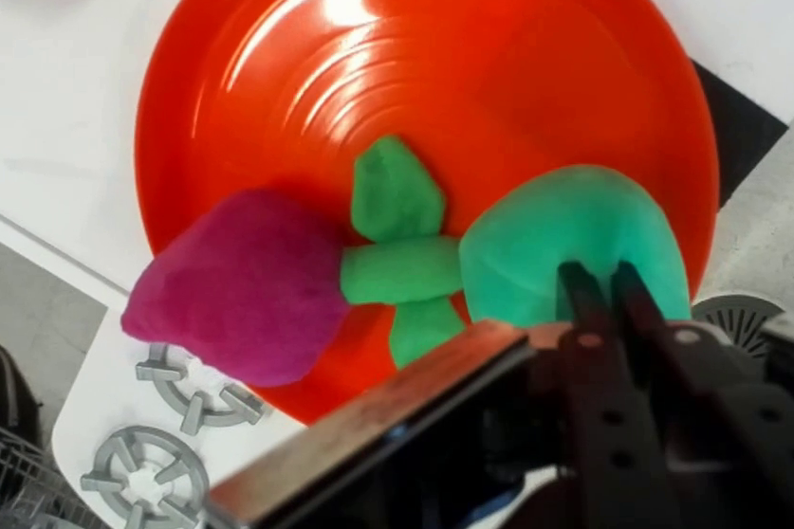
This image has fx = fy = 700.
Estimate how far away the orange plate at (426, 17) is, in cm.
21.1
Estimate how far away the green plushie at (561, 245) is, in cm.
18.4
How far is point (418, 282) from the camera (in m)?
0.221
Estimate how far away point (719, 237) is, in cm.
106.5
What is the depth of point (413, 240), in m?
0.223
